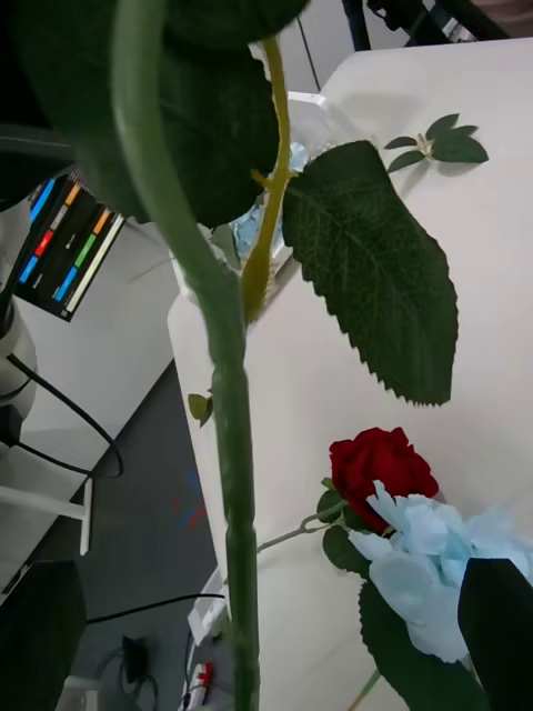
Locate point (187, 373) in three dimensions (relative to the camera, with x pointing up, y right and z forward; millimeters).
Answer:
(-34, -148, 877)

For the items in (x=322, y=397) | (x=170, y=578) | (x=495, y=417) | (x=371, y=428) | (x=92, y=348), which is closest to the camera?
(x=495, y=417)

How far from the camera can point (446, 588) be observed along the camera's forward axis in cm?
24.9

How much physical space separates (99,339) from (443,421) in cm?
260.0

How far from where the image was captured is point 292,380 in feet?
1.973

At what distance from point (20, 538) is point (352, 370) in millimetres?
3605

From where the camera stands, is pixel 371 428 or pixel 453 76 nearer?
pixel 371 428

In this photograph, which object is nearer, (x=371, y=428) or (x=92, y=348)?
(x=371, y=428)

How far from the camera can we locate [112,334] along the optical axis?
8.946 feet

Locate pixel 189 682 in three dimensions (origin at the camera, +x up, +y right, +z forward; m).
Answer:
(-1.195, -0.262, 1.583)

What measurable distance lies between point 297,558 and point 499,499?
0.222 metres

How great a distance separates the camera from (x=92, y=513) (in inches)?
118.57

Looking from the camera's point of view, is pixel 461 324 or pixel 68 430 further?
pixel 68 430

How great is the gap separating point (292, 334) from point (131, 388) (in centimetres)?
252.2

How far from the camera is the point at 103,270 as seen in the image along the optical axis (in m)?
2.509

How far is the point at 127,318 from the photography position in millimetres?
2708

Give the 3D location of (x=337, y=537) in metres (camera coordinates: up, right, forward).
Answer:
(-0.174, 0.074, 0.421)

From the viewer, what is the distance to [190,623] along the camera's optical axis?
163.1 cm

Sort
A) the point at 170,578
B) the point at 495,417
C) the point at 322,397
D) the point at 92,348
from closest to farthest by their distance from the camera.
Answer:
1. the point at 495,417
2. the point at 322,397
3. the point at 170,578
4. the point at 92,348

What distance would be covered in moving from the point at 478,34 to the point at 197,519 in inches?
77.82

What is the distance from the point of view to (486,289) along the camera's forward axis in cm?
42.2

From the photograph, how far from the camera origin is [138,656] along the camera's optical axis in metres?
1.878

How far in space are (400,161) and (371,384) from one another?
310 millimetres
